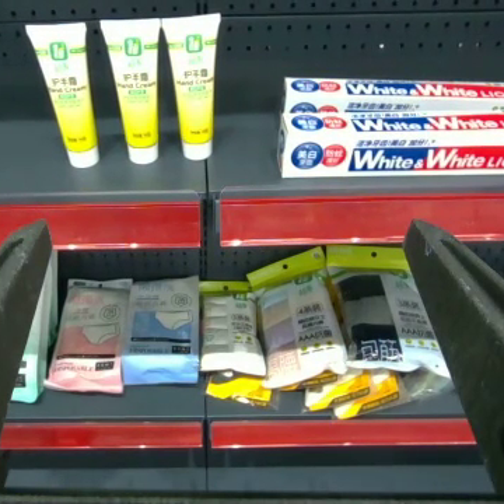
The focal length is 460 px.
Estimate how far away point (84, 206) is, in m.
0.383
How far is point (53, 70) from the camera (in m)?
0.365
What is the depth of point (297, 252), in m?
0.820
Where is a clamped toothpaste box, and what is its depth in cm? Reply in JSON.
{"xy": [342, 144], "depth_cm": 37.5}
